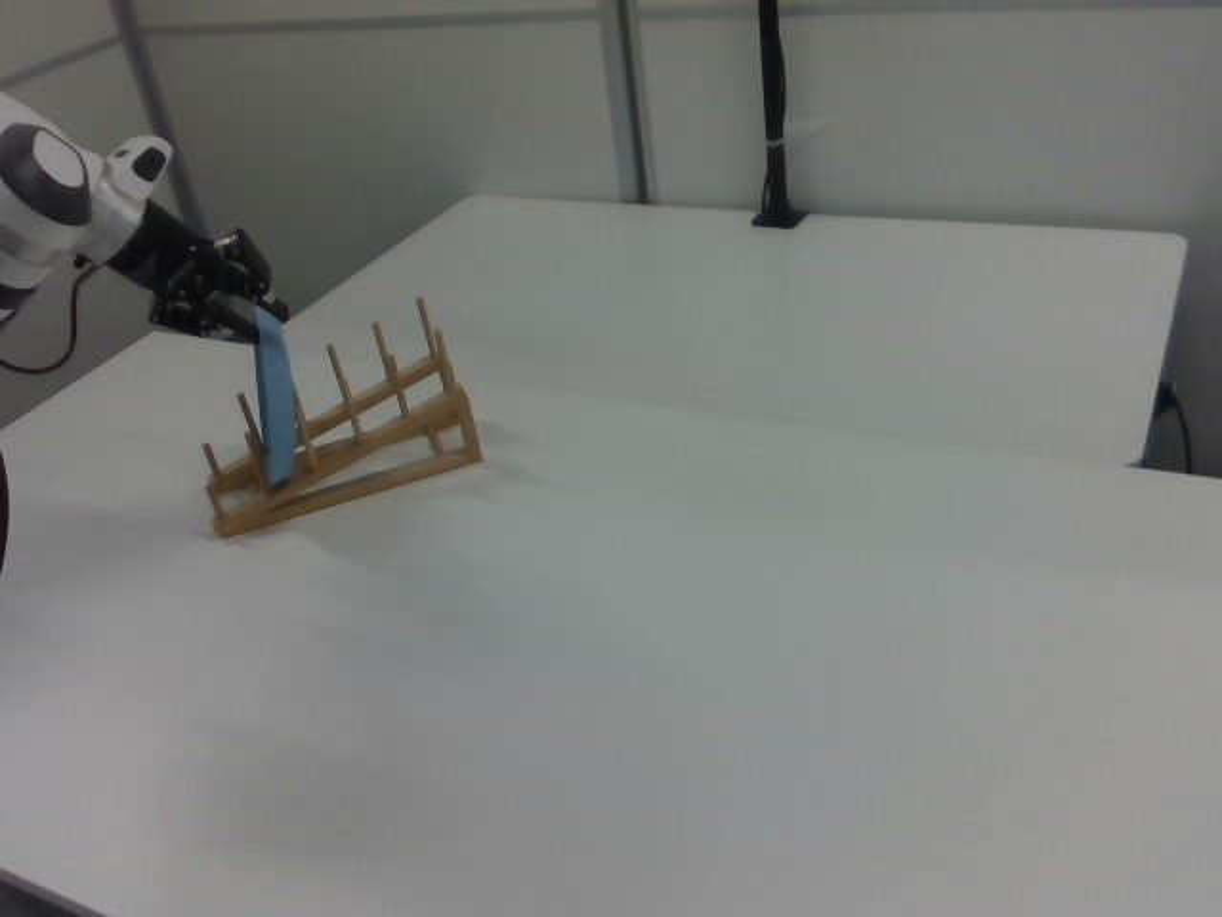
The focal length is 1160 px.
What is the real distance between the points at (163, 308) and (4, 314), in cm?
20.3
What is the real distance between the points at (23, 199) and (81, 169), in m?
0.072
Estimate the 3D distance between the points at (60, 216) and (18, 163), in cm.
5.0
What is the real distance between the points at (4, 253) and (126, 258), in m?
0.153
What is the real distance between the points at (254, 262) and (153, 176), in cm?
12.1
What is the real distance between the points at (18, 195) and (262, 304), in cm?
29.4
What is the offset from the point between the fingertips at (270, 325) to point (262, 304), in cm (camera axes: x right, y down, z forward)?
0.3, -1.7, -3.8
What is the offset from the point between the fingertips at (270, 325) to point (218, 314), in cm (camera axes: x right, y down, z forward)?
-4.6, -0.9, -2.4
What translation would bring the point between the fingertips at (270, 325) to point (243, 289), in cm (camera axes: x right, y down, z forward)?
-1.0, -3.0, -5.8
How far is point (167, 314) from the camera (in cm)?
116.9
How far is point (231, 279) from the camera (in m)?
1.167
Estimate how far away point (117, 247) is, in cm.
106.0
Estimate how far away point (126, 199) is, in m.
1.055
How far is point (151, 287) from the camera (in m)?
1.111
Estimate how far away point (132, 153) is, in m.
1.070
